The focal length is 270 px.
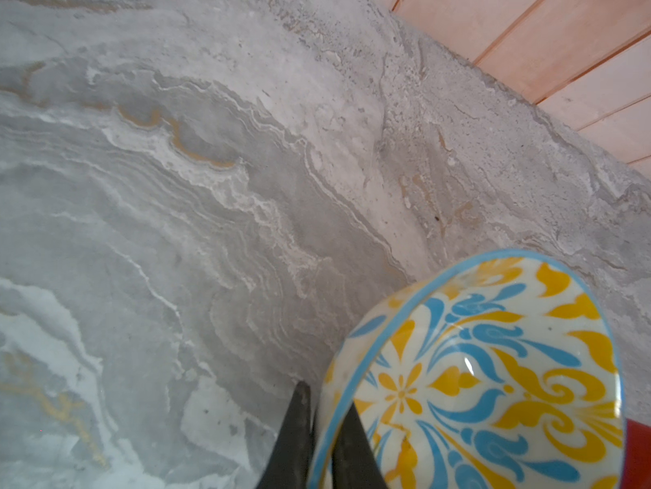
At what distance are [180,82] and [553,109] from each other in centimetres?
25.6

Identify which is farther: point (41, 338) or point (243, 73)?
point (243, 73)

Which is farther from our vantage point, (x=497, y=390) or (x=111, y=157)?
(x=497, y=390)

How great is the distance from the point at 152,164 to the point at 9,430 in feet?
0.311

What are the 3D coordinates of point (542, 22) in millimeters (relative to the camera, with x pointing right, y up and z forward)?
(132, 126, 165)

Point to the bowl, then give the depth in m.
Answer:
[498, 373], 0.129 m

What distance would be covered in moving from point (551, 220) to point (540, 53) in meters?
0.103

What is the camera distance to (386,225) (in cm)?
14.3

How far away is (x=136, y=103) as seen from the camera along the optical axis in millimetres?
112

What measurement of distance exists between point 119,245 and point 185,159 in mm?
41

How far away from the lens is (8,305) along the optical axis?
0.300 ft

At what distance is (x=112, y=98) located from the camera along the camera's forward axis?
109 millimetres

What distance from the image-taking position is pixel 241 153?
0.404ft

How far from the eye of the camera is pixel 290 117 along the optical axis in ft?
0.437

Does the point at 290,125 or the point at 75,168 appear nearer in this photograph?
the point at 75,168

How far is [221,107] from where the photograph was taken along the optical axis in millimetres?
123

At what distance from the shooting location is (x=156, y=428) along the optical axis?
0.101 m

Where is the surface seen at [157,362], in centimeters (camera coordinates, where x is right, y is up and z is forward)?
(-6.4, -4.2, 10.3)
